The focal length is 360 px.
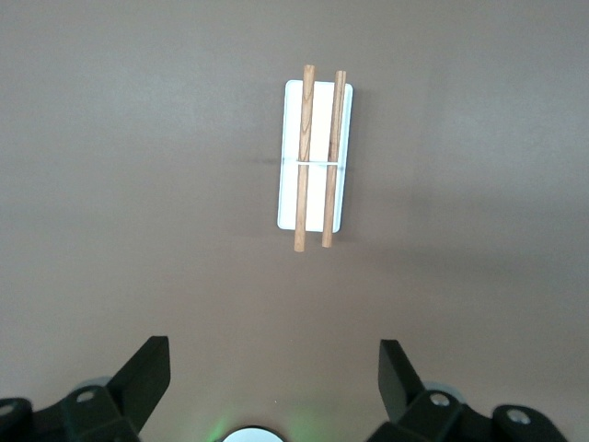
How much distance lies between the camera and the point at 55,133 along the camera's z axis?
0.595m

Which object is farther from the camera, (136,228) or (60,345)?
(60,345)

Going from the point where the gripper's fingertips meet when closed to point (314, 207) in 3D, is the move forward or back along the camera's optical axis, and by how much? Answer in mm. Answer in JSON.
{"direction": "forward", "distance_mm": 410}

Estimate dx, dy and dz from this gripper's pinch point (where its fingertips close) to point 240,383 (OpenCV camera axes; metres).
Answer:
(-0.100, 0.246, 0.528)

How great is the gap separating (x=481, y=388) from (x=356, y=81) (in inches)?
24.04

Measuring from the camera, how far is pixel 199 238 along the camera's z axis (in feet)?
2.064

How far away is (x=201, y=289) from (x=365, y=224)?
0.319 metres

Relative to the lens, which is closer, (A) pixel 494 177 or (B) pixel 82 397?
(B) pixel 82 397

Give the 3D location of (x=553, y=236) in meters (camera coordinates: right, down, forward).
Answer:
(0.442, 0.019, 0.609)

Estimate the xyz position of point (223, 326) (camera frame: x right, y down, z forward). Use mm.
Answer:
(-139, 189, 665)

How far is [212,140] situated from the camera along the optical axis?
1.936 ft

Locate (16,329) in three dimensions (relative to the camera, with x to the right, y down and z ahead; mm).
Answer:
(-540, 200, 679)

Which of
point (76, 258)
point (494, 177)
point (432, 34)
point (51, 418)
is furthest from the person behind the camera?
point (76, 258)

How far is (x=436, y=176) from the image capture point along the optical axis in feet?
1.946

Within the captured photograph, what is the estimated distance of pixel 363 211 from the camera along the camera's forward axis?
61.0 cm

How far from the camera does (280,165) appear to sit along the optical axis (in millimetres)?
597

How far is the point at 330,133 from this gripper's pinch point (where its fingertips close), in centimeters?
37.3

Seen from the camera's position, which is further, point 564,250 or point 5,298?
point 5,298

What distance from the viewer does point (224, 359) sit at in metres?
0.681

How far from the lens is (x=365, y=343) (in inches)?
26.16

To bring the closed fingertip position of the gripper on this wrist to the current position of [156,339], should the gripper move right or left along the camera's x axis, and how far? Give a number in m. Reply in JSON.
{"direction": "left", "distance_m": 0.050}

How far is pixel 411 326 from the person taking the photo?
65.4 centimetres

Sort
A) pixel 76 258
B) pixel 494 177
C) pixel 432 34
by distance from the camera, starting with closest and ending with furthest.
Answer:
1. pixel 432 34
2. pixel 494 177
3. pixel 76 258

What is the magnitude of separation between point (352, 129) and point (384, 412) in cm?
54.2

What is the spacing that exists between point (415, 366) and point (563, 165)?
0.435 m

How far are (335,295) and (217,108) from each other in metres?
0.379

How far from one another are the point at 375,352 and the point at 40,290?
0.639 meters
